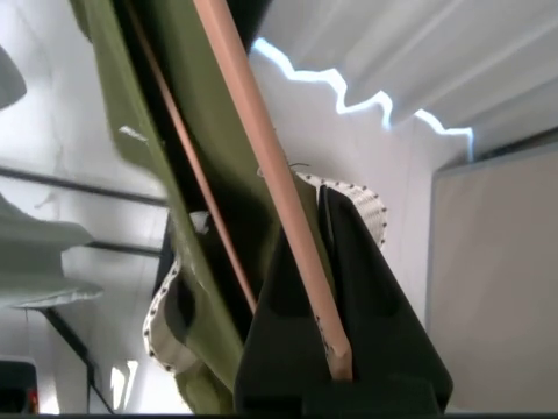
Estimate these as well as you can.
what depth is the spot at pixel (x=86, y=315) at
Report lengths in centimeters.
100.5 cm
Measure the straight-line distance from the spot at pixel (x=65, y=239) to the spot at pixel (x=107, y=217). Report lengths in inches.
14.7 in
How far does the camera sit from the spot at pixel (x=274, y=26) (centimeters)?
109.0 cm
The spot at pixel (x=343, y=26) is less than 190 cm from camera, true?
Yep
